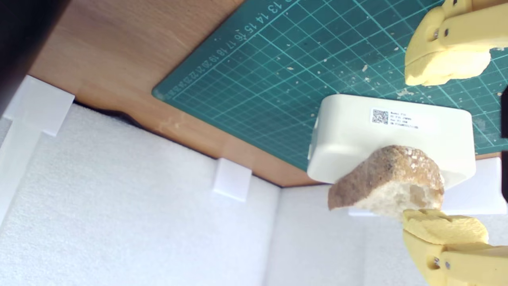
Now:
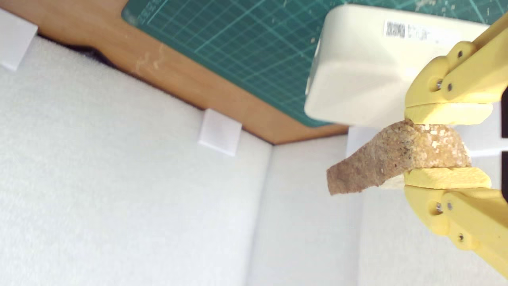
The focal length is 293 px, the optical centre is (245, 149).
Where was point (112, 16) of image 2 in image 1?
[143, 93]
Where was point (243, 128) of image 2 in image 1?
[253, 174]
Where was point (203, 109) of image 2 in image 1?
[216, 158]
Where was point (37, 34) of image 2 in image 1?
[74, 102]
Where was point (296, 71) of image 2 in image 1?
[299, 135]
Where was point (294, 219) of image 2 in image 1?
[304, 262]
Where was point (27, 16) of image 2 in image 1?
[66, 87]
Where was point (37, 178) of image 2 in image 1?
[72, 232]
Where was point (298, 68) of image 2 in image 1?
[301, 133]
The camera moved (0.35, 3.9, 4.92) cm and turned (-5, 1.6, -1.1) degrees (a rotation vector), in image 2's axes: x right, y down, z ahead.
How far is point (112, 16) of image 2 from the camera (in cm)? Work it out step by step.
Same point in image 1: (143, 93)
Lens distortion: small
With the camera's turn undone = (143, 93) rotated by (5, -1.6, 1.1) degrees = (133, 63)
Disparity in y = 63 - 16 = 47 px
Pixels from centre = 63 - 149 = -86 px
Depth = (focal length * move down - pixels from centre * move ahead) / disparity = (293 * 3.9 - (-86) * 4.92) / 47 = (1142.7 - (-423.12)) / 47 = 1565.82 / 47 = 33.3 cm
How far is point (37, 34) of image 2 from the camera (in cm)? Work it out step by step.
Same point in image 1: (74, 102)
Lens distortion: small
With the camera's turn undone = (74, 102) rotated by (5, -1.6, 1.1) degrees = (61, 71)
Disparity in y = 71 - 34 = 37 px
Pixels from centre = 71 - 149 = -78 px
Depth = (focal length * move down - pixels from centre * move ahead) / disparity = (293 * 3.9 - (-78) * 4.92) / 37 = (1142.7 - (-383.76)) / 37 = 1526.46 / 37 = 41.3 cm
